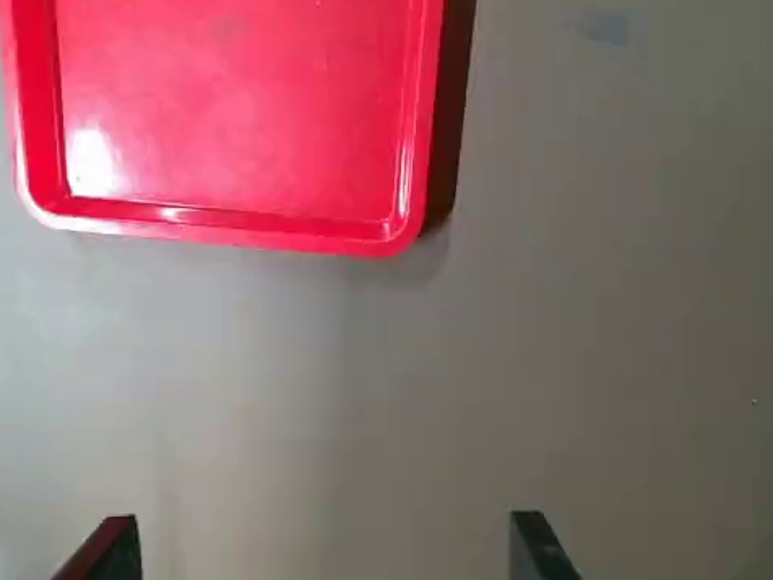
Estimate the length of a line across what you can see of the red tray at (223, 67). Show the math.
Real size ≈ 32.8 cm
Edges: (7, 80), (436, 80)
Apparent size = 436 - 7 = 429 px
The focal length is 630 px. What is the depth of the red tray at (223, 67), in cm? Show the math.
Depth = focal length · real size / apparent size = 630 · 32.8 / 429 = 48.2 cm
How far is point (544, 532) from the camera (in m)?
0.124
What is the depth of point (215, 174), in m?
0.511
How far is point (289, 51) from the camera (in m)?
0.476
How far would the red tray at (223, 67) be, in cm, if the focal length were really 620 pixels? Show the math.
Depth = focal length · real size / apparent size = 620 · 32.8 / 429 = 47.4 cm
